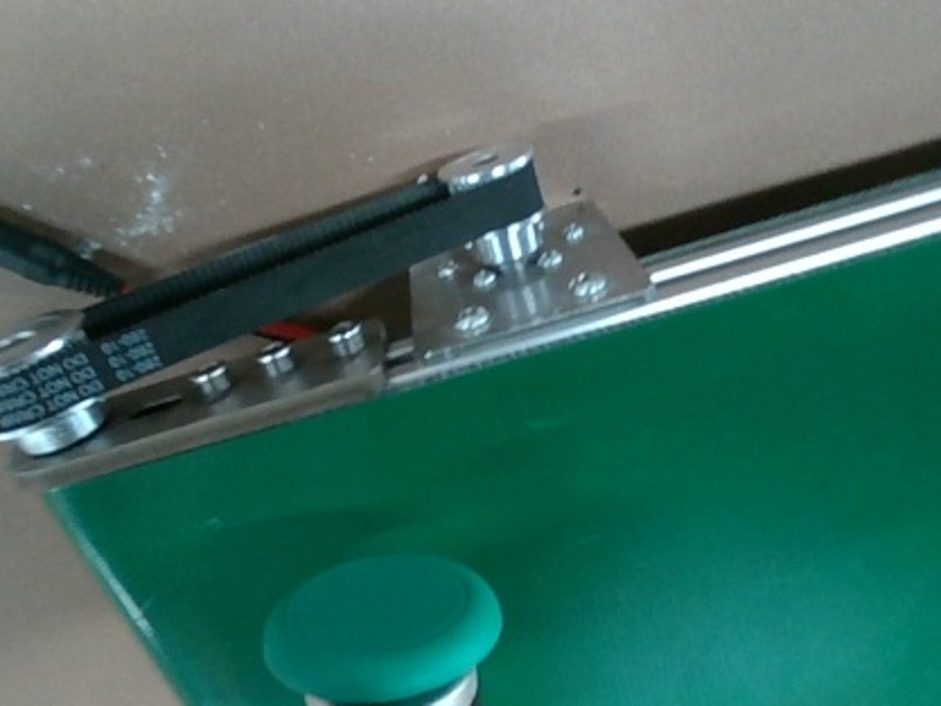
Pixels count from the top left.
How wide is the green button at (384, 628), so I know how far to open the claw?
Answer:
37 millimetres
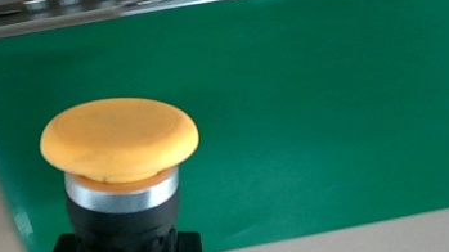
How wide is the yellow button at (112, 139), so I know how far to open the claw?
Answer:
40 millimetres
